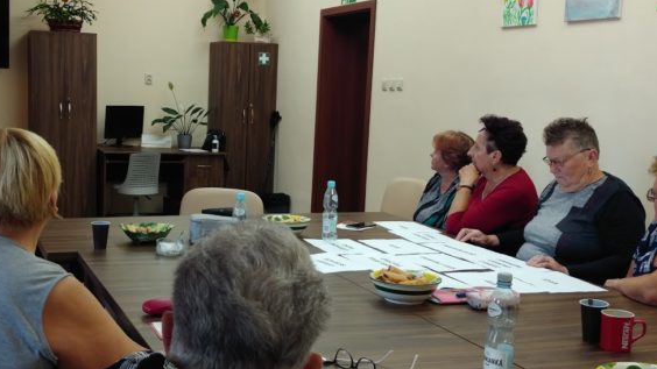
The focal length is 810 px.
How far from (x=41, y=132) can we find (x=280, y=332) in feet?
23.2

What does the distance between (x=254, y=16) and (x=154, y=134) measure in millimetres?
1597

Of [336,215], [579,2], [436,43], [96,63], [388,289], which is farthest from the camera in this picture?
[96,63]

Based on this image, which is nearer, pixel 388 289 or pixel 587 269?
pixel 388 289

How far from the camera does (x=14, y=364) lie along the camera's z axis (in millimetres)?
1491

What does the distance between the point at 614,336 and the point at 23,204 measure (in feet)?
4.77

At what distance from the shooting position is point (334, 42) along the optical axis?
750 centimetres

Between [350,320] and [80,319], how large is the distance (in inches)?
35.2

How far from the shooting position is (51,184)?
1.74 m

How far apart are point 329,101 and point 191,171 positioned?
1537 mm

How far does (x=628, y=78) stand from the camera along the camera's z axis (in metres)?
4.45

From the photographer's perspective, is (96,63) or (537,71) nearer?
(537,71)

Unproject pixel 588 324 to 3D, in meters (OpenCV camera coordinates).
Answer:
(0.66, 0.36, 2.15)

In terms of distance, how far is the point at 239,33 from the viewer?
8626 millimetres

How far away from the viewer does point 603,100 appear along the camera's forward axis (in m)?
4.59

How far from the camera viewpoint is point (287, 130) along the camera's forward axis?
824 cm

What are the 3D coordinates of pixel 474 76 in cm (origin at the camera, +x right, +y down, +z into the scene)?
(97, -73, 559)

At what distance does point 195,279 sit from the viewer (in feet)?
3.48

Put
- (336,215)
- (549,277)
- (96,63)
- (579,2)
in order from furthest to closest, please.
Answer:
(96,63) > (579,2) > (336,215) > (549,277)

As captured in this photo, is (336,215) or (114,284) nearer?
(114,284)

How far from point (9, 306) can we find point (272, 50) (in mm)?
7023

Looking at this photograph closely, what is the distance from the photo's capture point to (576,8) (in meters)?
4.75

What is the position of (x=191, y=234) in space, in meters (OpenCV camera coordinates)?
(-0.53, 0.19, 3.09)
